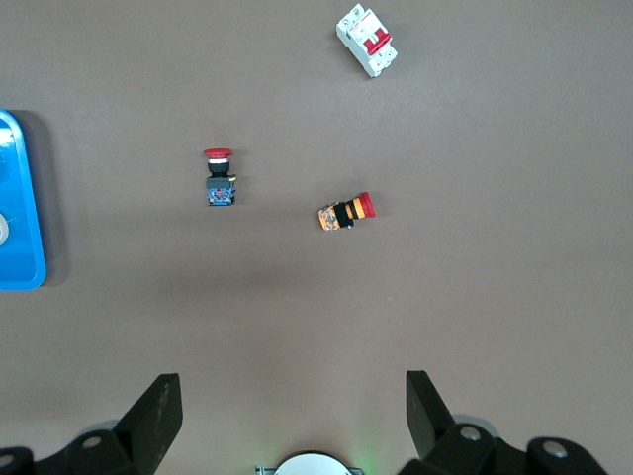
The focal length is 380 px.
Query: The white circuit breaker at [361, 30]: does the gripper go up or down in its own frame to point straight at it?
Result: Move the gripper up.
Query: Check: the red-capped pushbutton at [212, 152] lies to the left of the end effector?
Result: yep
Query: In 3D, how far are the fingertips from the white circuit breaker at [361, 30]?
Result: Estimated at 0.424 meters.
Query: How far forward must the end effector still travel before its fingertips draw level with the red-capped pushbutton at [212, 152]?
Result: I'd say 0.377 meters.
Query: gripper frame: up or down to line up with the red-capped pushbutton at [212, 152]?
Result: You'd move up.
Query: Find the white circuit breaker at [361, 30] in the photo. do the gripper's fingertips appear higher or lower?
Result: In the photo, the gripper's fingertips appear lower than the white circuit breaker at [361, 30].
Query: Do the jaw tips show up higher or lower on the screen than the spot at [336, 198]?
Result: In the photo, the jaw tips appear lower than the spot at [336, 198].
